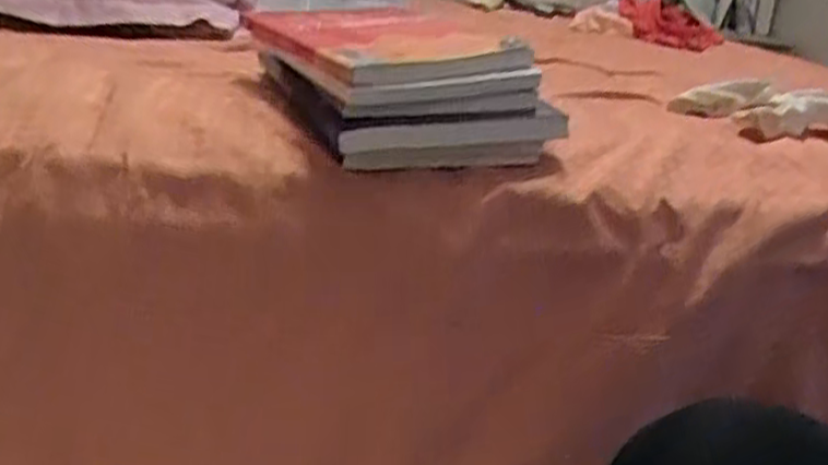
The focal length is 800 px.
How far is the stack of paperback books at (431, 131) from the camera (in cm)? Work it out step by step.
Edges: (269, 80), (567, 136)
True size ≈ 22.1 cm
Size in pixels = sqrt((567 - 269)^2 + (136 - 80)^2) = 303 px
Depth = focal length * true size / size in pixels = 800 * 22.1 / 303 = 58.3 cm
